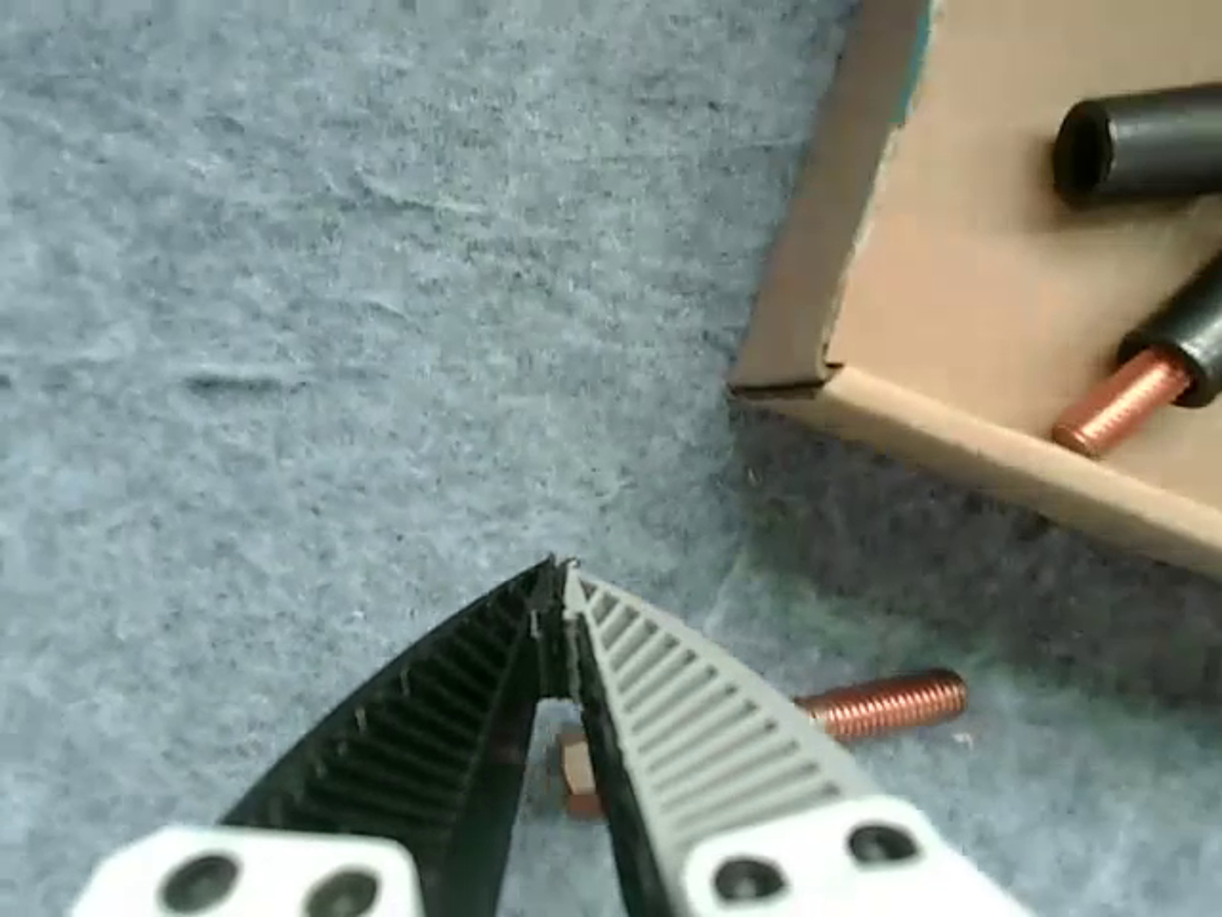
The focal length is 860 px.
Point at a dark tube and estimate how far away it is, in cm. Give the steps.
Pixel: (1142, 144)
Endpoints: (1133, 95), (1144, 199)
Apparent span = sqrt((1144 - 1133)^2 + (199 - 95)^2) = 105 px
True span ≈ 1.7 cm
Distance = focal length * true span / apparent span = 860 * 1.7 / 105 = 13.9 cm
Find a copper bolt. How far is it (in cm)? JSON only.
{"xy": [1152, 381], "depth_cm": 14.8}
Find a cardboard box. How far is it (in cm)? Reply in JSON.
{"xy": [940, 306], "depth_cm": 15.5}
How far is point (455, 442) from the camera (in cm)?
15.3
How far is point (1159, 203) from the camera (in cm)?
15.7
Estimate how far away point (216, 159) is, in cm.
14.7
